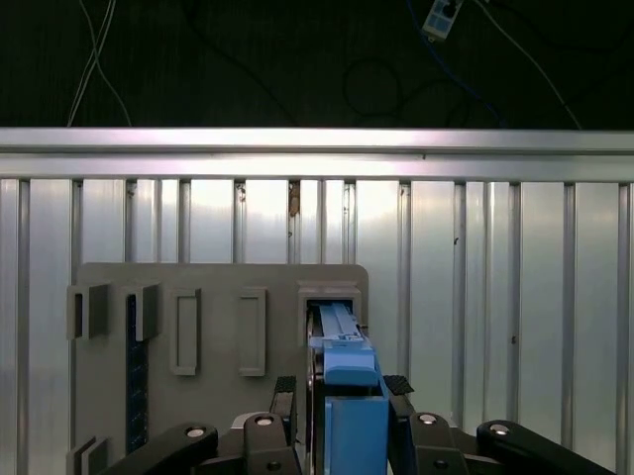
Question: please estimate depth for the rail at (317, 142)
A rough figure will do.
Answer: That's 28 cm.

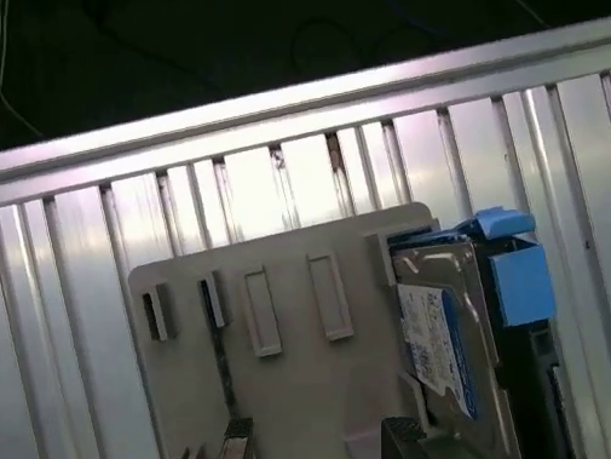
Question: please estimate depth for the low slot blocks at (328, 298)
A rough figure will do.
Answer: That's 31 cm.

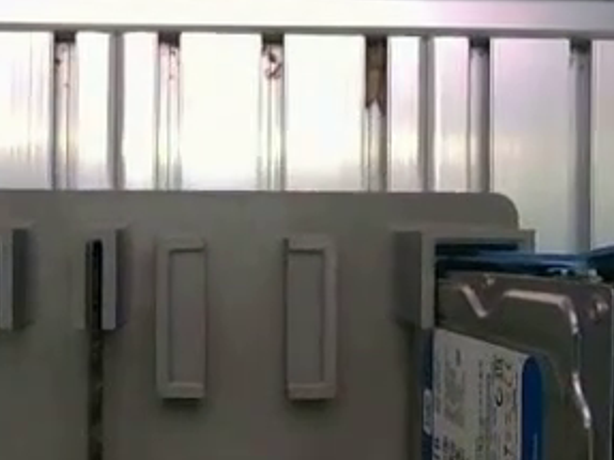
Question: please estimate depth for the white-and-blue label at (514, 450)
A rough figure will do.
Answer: That's 22 cm.

